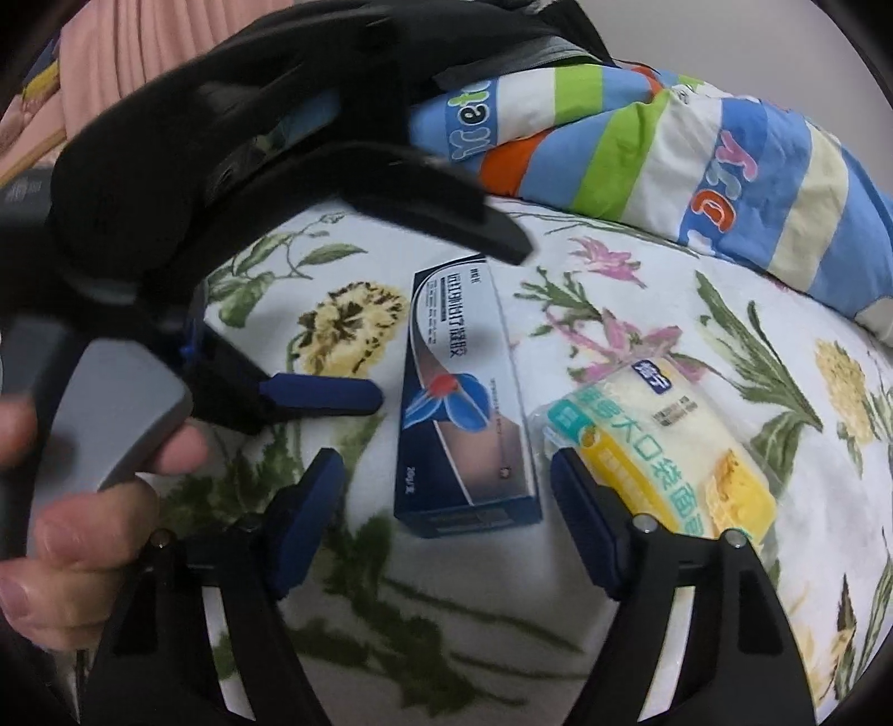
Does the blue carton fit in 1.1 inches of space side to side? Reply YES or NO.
NO.

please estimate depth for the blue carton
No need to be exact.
4 inches.

